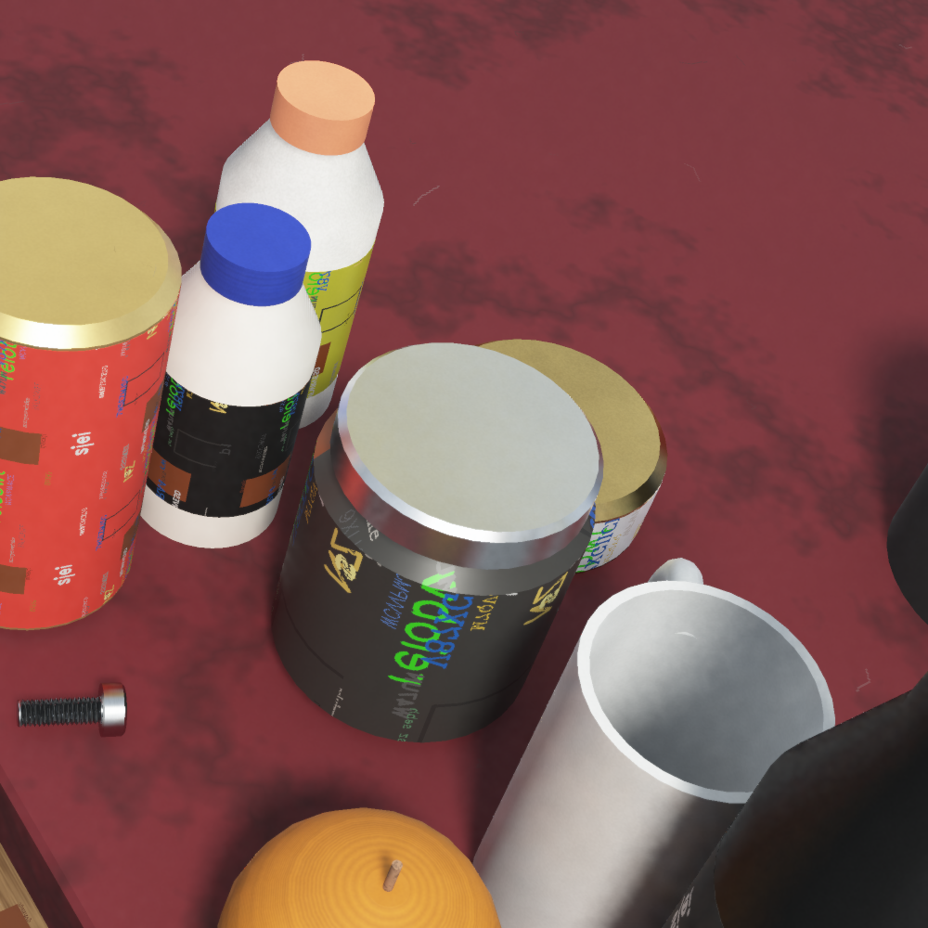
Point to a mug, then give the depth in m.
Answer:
[683, 715], 0.475 m

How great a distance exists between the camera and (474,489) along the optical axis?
46.0cm

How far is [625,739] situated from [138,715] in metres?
0.140

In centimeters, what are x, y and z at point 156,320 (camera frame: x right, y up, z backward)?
(-7.8, 3.7, -44.0)

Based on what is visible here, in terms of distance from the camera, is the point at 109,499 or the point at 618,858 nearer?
the point at 618,858

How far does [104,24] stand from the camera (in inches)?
28.74

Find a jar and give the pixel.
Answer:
[434,540]

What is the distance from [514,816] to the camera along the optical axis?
0.453 meters

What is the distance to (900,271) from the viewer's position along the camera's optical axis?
2.468ft

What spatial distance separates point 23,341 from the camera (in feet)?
1.389

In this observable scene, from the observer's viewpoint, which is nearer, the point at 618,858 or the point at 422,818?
the point at 618,858

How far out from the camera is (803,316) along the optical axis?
71.2 centimetres

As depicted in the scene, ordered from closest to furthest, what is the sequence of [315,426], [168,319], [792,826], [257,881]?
1. [792,826]
2. [257,881]
3. [168,319]
4. [315,426]

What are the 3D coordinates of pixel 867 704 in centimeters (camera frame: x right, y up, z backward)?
(13.4, -8.0, -57.3)

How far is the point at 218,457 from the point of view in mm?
518

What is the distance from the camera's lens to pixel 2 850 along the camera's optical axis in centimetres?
138.7

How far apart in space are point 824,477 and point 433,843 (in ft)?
0.915

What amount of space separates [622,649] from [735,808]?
0.066 meters

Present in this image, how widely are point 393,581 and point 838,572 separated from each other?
0.214 meters
